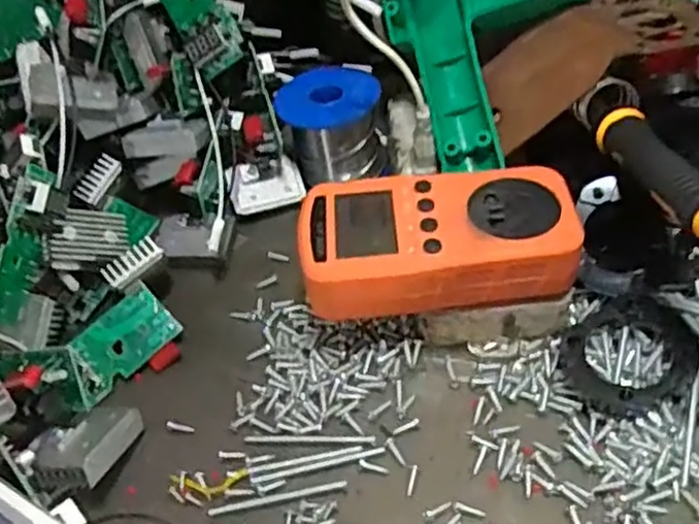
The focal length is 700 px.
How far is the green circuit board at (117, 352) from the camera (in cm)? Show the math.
Endpoints: (76, 381), (164, 305)
Physical size ≈ 6.0 cm
Size in the image = √((164 − 76)² + (381 − 305)²) = 116 px
Depth = focal length × physical size / size in the image = 700 × 6.0 / 116 = 36.2 cm
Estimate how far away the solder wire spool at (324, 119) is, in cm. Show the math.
Endpoints: (330, 66), (330, 181)
Physical size ≈ 7.3 cm
Size in the image = 181 − 66 = 115 px
Depth = focal length × physical size / size in the image = 700 × 7.3 / 115 = 44.4 cm
